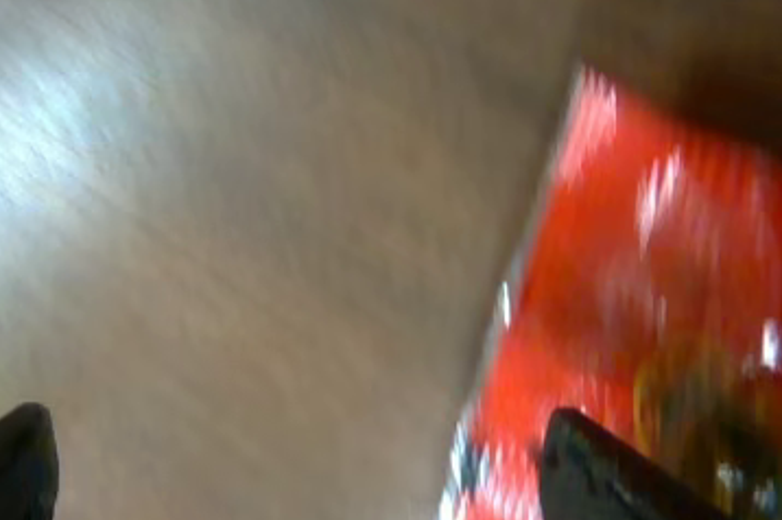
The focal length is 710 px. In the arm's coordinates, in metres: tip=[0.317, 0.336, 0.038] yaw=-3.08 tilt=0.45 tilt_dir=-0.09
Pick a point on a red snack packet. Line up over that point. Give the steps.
Red snack packet: at (765, 335)
Spot straight below the gripper: (399, 294)
Gap right in the image ≈ 0.055 m
Gap up in the image ≈ 0.015 m, after correcting for the viewing angle (in raw pixels, the point is below the landing spot)
Image right, in the arm's axes = (cos(yaw), sin(yaw)) = (cos(-3.08), sin(-3.08)) = (-0.998, -0.062)
Image up, in the arm's axes = (-sin(yaw), cos(yaw)) = (0.062, -0.998)
Move = gap right × image right + gap up × image up = 0.055 × (-0.998, -0.062) + 0.015 × (0.062, -0.998) = (-0.054, -0.018) m
Target = tip + move = (0.317, 0.336) + (-0.054, -0.018) = (0.263, 0.318) m
Distance to move = √((-0.054)² + (-0.018)²) = 0.057 m
Lined up to begin with (within 0.02 m)? 0.057 ≥ 0.02, so no
